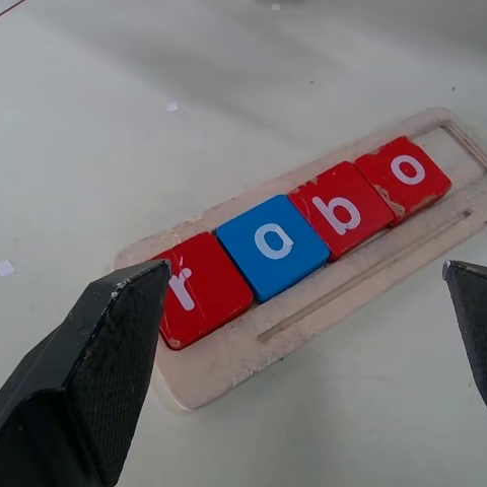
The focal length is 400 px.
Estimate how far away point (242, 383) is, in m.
0.130
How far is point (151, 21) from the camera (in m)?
0.206
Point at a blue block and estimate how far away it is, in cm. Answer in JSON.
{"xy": [275, 248], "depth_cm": 14.6}
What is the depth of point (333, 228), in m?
0.153
